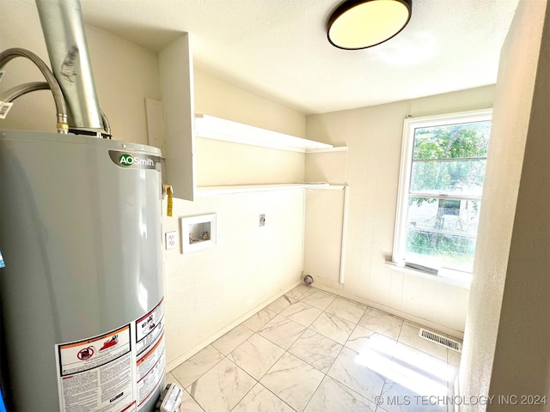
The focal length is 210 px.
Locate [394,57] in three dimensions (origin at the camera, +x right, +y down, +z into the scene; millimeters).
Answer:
(775, -958, 1377)

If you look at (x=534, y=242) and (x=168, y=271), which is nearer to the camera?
(x=534, y=242)

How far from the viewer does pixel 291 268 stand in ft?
9.24

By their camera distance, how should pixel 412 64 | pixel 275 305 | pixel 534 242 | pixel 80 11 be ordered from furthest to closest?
pixel 275 305, pixel 412 64, pixel 80 11, pixel 534 242

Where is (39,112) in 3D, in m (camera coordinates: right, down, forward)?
(-1.11, -0.44, 1.01)

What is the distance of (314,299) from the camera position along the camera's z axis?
2615 mm

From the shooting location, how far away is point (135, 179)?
684 mm

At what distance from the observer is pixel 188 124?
1.20 meters

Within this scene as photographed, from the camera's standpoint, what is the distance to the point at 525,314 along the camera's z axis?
590 mm

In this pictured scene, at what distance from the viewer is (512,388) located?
0.62m

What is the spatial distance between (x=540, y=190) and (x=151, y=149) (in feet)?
3.82

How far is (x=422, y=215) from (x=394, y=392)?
5.03 feet

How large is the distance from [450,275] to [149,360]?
242 cm

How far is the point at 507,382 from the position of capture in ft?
2.08

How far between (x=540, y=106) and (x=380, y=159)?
1790mm

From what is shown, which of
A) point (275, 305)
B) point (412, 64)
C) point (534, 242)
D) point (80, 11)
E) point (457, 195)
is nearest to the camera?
point (534, 242)

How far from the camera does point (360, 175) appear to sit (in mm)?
2414

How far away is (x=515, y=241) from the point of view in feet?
2.01

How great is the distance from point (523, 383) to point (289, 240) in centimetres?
217

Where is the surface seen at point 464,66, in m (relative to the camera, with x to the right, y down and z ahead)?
(1.30, -0.96, 1.47)

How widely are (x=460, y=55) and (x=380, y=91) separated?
62 cm

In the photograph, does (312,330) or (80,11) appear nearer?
(80,11)

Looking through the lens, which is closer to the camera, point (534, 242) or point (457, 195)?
point (534, 242)
